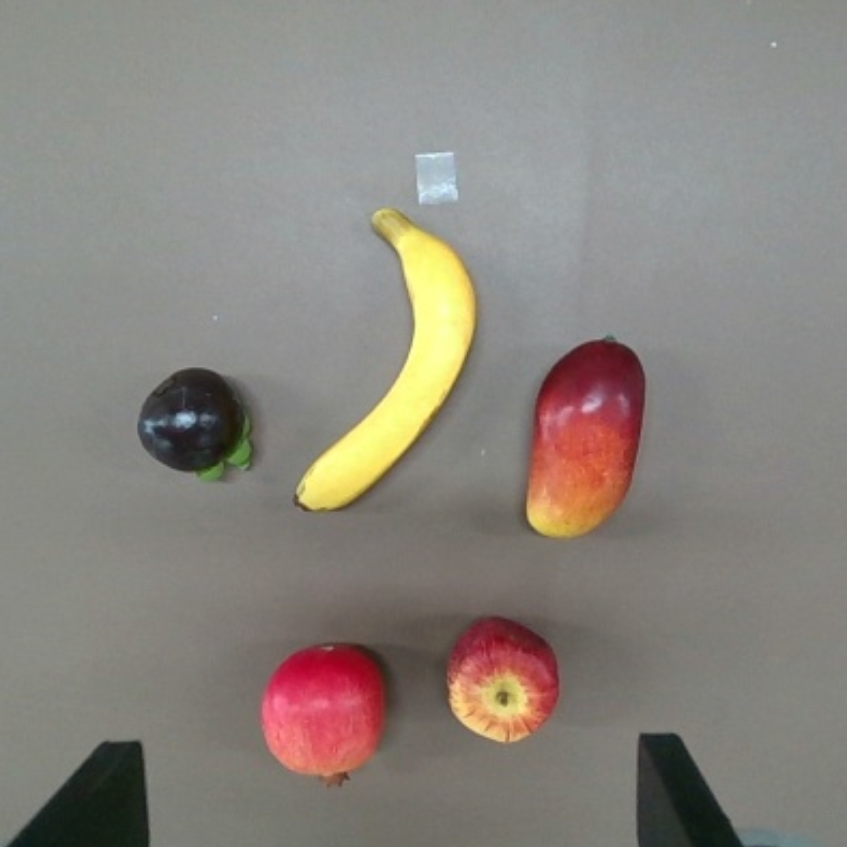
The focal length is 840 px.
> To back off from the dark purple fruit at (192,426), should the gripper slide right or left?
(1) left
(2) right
(2)
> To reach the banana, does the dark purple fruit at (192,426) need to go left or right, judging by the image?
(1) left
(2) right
(2)
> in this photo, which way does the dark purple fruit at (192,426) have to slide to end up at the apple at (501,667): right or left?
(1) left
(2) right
(2)
